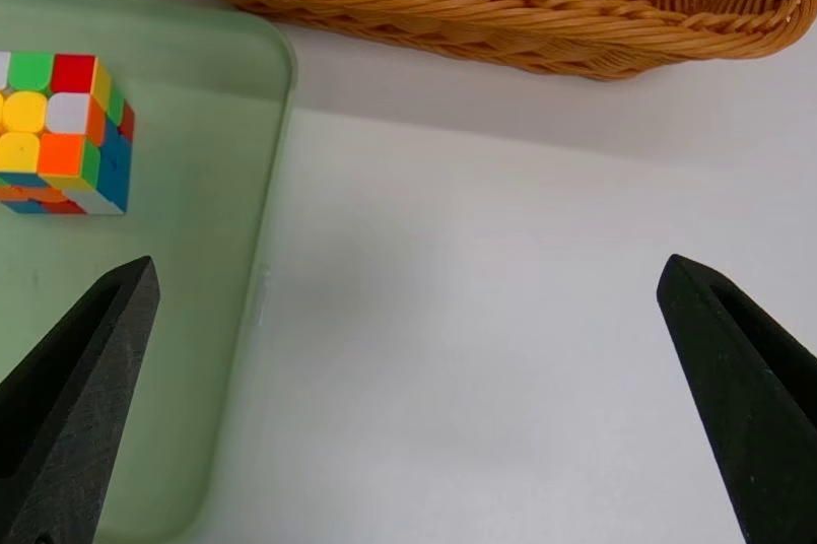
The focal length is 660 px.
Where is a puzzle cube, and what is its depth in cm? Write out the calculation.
Position in the image: (48, 120)
Opposite edges: (39, 212), (47, 53)
Span in pixels = sqrt((47 - 39)^2 + (212 - 53)^2) = 159 px
Actual span ≈ 7.3 cm
Depth = focal length * actual span / span in pixels = 660 * 7.3 / 159 = 30.3 cm
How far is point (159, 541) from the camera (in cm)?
29.8
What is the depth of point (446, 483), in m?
0.30
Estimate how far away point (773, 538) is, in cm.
8.4
